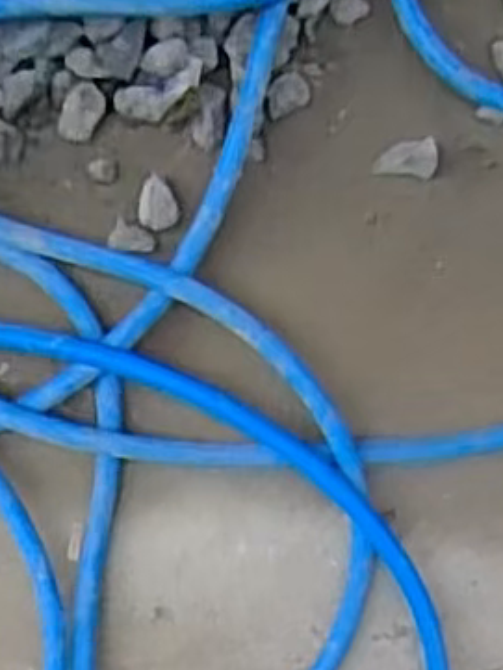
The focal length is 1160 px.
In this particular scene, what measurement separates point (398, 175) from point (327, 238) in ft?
0.24

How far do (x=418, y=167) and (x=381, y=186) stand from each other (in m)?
0.03

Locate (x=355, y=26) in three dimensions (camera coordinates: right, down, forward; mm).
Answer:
(81, -234, 922)

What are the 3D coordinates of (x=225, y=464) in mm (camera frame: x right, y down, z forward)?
(-20, 101, 898)

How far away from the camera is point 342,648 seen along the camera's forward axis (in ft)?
2.88

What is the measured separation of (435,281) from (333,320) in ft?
0.28

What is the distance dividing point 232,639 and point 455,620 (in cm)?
17.7

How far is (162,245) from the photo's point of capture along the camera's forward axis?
2.966 ft

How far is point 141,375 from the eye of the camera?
87.4cm

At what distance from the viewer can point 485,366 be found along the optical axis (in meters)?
0.93

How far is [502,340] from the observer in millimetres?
933

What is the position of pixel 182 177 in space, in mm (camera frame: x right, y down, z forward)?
(-51, -118, 909)

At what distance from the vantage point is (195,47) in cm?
88.7

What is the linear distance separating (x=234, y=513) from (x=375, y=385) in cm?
15.4

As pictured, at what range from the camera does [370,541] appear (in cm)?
87.1

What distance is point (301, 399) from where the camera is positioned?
34.06 inches

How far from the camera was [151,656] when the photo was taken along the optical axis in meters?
0.89

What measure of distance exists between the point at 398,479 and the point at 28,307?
312mm
